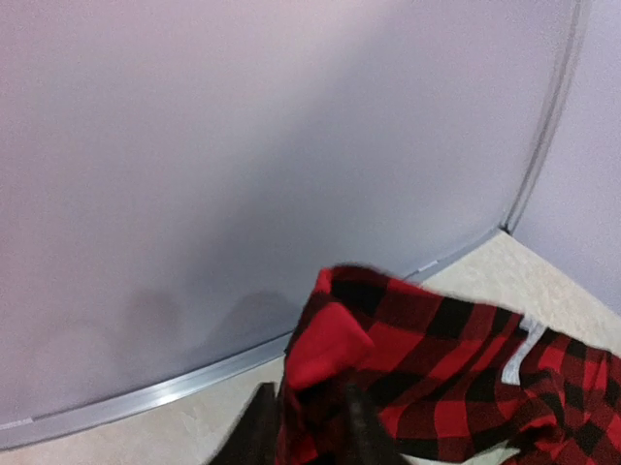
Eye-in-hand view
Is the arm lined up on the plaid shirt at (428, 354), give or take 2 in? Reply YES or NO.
NO

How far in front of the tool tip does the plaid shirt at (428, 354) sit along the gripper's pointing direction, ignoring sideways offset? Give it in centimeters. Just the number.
6.8

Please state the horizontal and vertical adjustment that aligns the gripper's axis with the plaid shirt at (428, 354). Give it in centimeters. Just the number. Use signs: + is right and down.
7.1, 5.6

